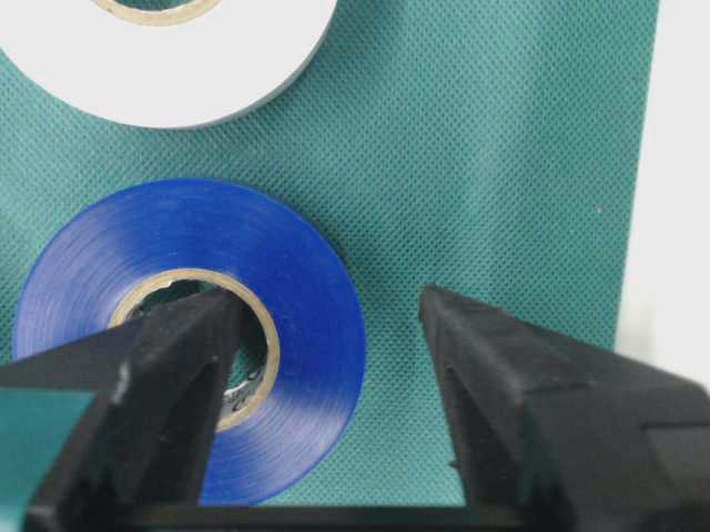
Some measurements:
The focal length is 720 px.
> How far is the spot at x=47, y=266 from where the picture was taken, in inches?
Maybe 6 in.
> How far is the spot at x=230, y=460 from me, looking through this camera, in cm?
Around 16 cm.
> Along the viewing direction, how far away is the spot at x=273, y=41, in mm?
Somewhere near 146 mm.
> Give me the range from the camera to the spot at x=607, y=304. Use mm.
178 mm.
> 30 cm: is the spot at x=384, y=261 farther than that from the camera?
No.
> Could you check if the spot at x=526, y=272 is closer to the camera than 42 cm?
Yes.
